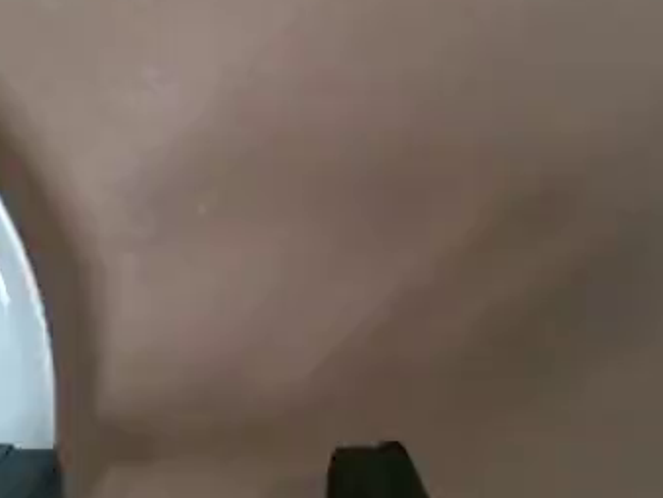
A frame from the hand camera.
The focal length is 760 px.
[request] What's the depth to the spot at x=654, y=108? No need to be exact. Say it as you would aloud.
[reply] Seventeen centimetres.
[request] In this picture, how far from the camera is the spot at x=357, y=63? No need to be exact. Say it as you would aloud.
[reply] Seventeen centimetres.
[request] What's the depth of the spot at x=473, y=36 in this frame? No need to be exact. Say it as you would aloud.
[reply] Seventeen centimetres.
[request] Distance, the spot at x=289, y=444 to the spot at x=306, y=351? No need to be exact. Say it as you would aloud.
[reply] Two centimetres.
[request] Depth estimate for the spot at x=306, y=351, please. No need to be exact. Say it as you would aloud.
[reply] Eighteen centimetres.
